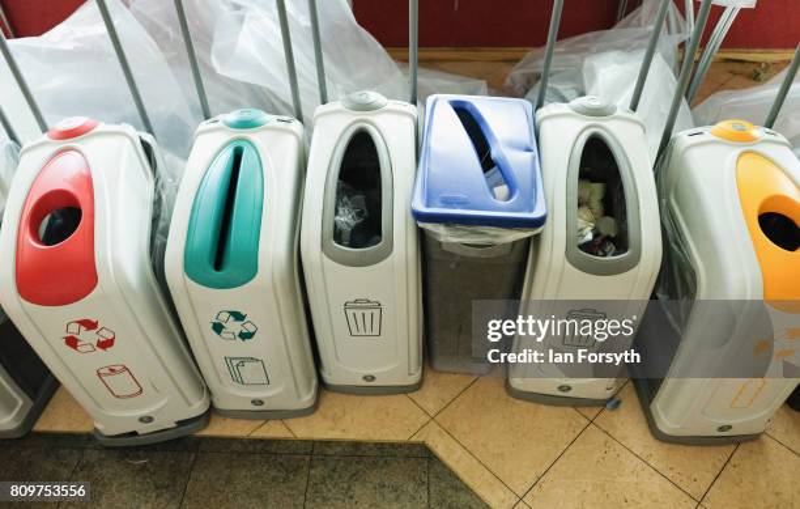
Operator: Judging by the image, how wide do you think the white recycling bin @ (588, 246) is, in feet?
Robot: That'd be about 1.0 ft.
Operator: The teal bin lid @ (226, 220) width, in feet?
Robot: Just about 0.5 ft.
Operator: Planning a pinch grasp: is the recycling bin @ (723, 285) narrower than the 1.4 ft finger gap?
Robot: Yes
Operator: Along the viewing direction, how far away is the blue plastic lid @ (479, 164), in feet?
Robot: Looks like 5.6 ft.
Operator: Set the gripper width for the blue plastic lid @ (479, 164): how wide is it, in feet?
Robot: Looks like 0.9 ft.
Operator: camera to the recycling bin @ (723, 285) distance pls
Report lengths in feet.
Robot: Roughly 5.4 ft from the viewpoint.
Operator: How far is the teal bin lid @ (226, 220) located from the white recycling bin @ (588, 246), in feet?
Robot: Straight line: 2.9 ft.
